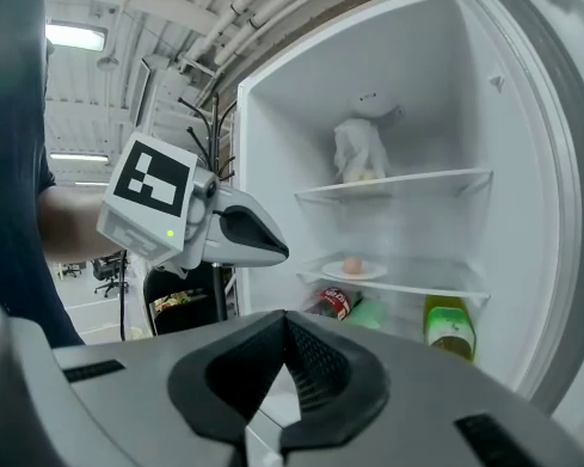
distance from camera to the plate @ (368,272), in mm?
The plate @ (368,272) sits about 385 millimeters away.
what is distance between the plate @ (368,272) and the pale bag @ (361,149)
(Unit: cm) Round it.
I'd say 31 centimeters.
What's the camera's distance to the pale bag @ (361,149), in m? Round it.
0.42 meters.
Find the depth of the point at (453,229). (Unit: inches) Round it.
Depth: 17 inches.
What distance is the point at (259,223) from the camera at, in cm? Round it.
Depth: 21 centimeters.
